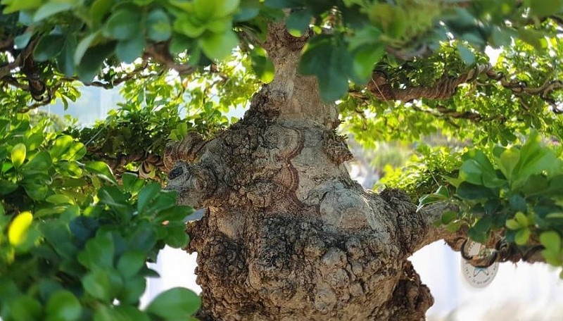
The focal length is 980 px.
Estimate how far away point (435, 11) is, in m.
0.665
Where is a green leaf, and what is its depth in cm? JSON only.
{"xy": [327, 65], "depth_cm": 72.7}
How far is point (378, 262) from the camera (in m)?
1.008
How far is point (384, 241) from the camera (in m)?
1.024
